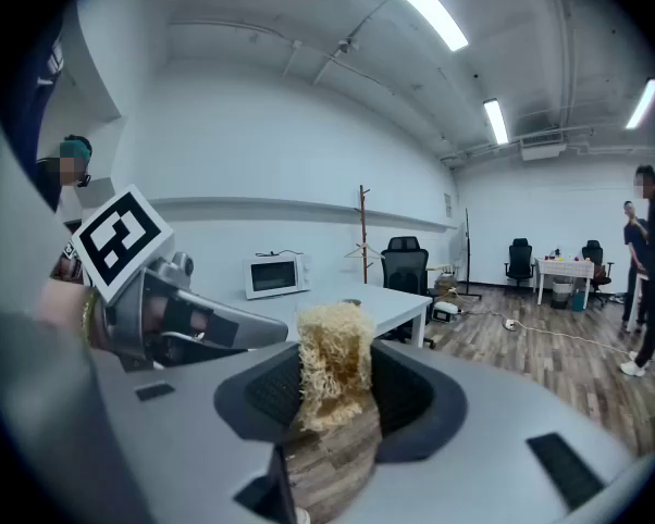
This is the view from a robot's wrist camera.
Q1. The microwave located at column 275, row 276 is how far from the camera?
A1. 0.99 meters

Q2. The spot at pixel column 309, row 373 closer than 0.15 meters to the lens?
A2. yes

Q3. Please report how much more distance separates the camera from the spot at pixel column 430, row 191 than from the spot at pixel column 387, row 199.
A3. 0.65 meters

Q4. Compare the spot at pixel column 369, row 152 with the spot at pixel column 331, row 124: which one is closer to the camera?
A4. the spot at pixel column 331, row 124

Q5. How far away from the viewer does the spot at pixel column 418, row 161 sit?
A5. 2.45 meters

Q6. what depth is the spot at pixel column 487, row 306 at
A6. 1.94 meters

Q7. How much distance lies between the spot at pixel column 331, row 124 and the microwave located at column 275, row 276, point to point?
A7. 1.77 meters

